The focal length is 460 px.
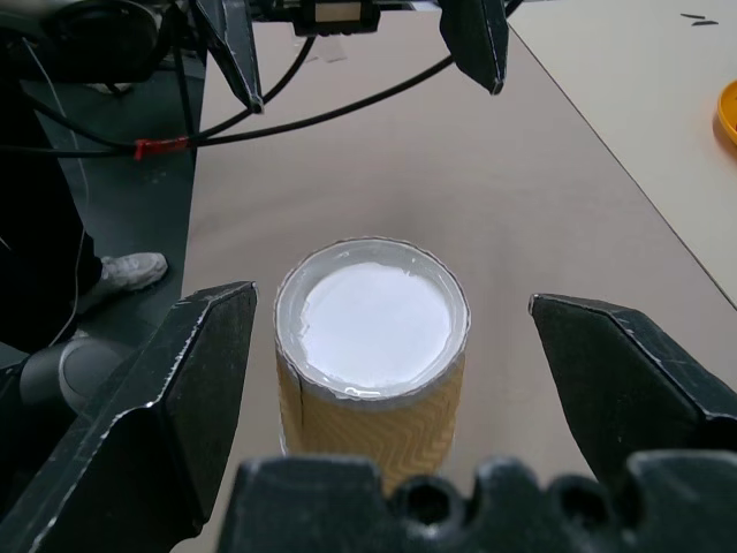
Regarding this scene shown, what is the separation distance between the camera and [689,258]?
343mm

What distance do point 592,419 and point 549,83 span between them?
0.518 meters

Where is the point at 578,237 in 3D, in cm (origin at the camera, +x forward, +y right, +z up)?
(35.6, 16.7, 2.8)

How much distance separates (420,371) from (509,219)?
28.3 centimetres

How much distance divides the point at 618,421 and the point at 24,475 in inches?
18.73

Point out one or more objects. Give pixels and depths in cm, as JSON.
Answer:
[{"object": "top cup", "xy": [371, 351], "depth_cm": 11.5}]

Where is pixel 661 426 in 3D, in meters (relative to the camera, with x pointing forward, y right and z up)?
(0.063, 0.041, -0.021)

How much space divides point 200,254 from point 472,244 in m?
0.204

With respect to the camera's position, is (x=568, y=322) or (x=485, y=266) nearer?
(x=568, y=322)

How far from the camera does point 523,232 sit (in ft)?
1.176

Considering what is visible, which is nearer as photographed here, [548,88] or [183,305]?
[183,305]

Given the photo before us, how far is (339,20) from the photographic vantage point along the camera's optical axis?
198mm

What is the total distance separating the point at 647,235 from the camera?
0.359 metres

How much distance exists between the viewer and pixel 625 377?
7.0 centimetres

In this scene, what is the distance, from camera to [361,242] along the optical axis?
13.6 centimetres

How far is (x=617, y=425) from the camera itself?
72mm

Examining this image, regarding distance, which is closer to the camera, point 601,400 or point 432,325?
point 601,400

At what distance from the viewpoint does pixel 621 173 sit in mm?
409
